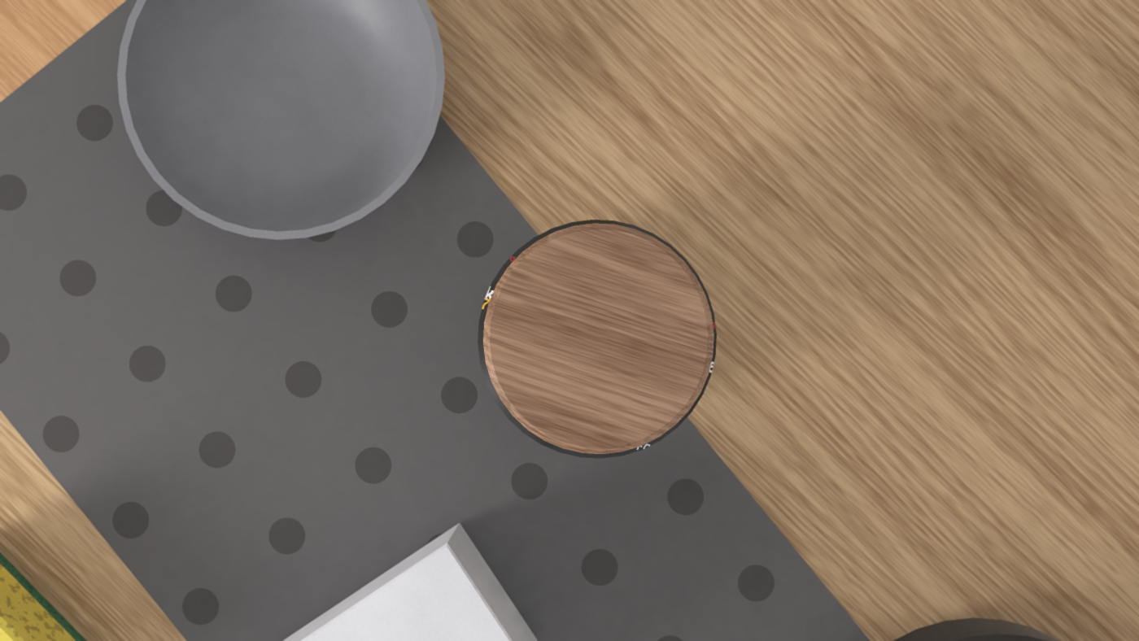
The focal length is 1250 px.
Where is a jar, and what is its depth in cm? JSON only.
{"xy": [597, 338], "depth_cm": 36.2}
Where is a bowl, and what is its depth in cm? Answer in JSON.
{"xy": [281, 106], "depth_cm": 48.9}
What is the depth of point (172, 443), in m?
0.491
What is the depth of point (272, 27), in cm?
49.0
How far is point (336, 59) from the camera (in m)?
0.490
